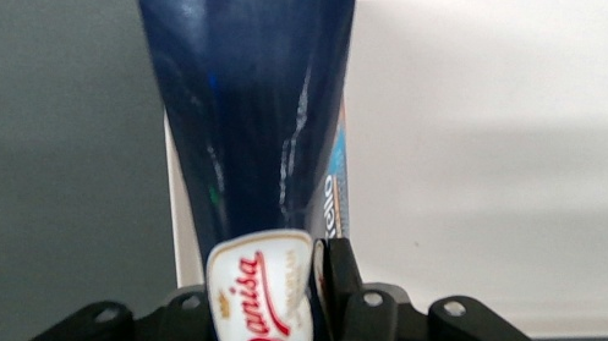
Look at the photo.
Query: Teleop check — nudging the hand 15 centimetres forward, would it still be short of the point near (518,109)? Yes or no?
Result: No
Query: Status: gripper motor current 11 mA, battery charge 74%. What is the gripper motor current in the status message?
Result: 11 mA
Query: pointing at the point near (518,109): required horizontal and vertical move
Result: Right 12.2 centimetres / up 3.1 centimetres
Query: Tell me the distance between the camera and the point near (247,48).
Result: 9.8 centimetres
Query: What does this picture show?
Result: A black gripper is at a shiny dark blue item with a white and red label, in front of a plain white surface and a dark grey area.
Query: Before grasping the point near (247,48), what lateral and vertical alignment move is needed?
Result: Left 0.4 centimetres / up 7.4 centimetres
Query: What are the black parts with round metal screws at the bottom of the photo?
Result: They are parts of the gripper.
